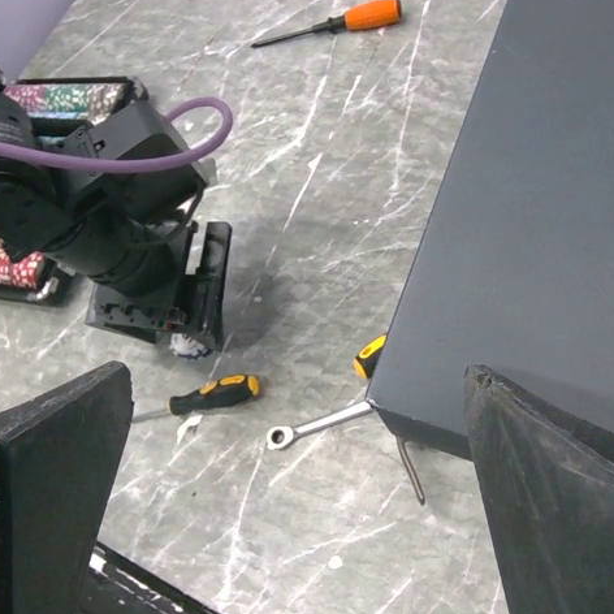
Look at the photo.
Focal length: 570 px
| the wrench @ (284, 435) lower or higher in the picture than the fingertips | Lower |
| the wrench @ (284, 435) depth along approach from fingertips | 14.5cm |
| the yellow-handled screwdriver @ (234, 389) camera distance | 49.0cm |
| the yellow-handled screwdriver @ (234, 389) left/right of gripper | Left |
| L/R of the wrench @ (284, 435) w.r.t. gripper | Left |
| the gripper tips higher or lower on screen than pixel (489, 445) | Higher |
